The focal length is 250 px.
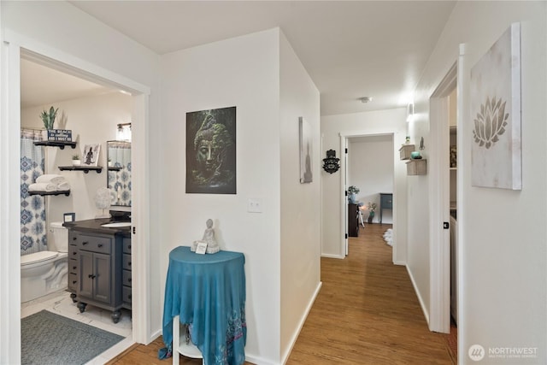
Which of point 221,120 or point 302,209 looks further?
point 302,209

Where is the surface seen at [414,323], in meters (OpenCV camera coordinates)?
(1.35, 1.35, 2.43)

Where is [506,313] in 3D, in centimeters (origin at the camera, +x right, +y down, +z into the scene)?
(96, 54, 105)

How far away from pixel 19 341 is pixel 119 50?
194cm

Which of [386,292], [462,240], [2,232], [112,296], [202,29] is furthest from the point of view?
[386,292]

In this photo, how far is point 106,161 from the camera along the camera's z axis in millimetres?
3184

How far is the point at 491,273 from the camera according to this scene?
3.89 ft

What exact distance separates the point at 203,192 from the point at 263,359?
4.39ft

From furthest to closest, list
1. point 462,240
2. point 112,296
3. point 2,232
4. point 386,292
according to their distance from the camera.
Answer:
point 386,292 → point 112,296 → point 462,240 → point 2,232

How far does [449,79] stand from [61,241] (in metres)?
4.50

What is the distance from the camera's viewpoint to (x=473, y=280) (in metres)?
1.39

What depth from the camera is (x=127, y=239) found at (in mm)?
2369

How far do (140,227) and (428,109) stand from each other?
2829 mm

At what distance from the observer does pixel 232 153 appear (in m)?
1.97

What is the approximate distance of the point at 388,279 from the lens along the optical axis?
3.52 meters

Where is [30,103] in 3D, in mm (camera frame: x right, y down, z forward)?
(-3417, -1117, 3570)

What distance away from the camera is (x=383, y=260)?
4293mm

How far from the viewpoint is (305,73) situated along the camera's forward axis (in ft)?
8.52

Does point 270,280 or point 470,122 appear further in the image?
point 270,280

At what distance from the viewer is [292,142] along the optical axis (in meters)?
2.16

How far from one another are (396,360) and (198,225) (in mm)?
1859

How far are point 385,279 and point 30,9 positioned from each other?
13.9 feet

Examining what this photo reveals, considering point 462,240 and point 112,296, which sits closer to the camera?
point 462,240
